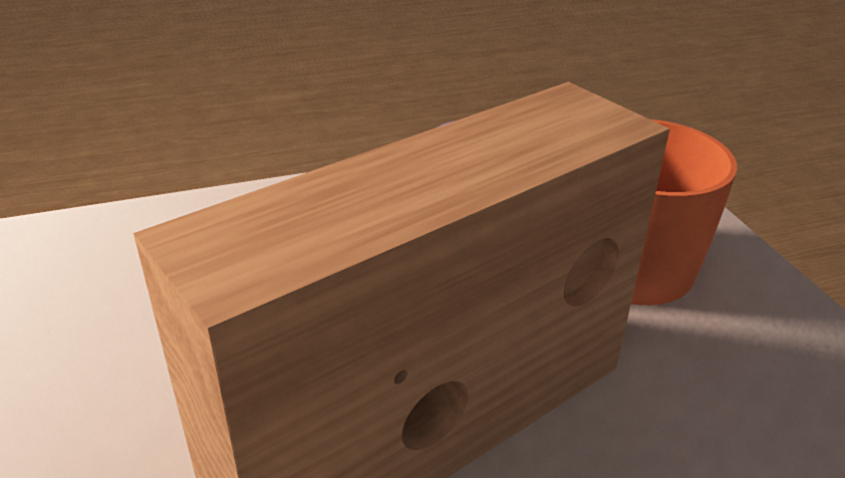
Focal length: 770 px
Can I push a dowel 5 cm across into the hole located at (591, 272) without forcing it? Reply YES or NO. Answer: NO
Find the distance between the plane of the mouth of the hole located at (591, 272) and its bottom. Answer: about 1 cm
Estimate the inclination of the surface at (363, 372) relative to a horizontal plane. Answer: about 90 deg
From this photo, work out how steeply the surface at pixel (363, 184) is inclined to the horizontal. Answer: about 0 deg
